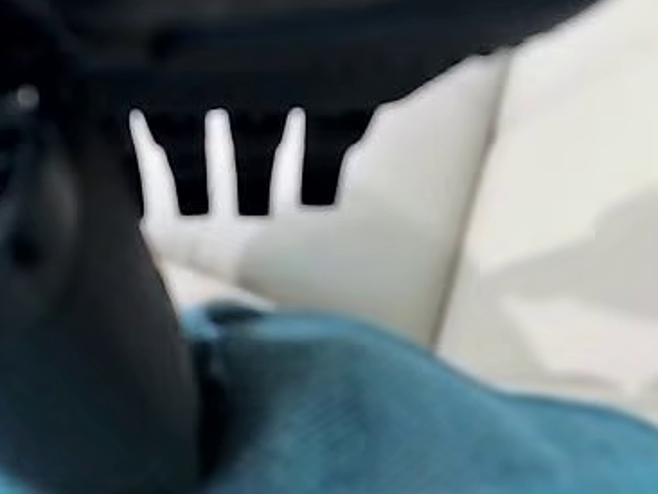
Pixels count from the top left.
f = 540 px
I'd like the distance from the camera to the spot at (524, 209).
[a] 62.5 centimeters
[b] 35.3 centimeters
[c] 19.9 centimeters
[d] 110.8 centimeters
b
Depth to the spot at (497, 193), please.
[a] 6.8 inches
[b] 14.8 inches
b
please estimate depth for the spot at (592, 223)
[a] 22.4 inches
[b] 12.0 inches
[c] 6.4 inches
b
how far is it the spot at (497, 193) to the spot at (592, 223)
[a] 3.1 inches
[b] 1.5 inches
a
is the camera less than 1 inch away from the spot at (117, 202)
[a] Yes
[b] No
b
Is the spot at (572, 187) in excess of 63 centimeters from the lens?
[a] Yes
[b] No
b
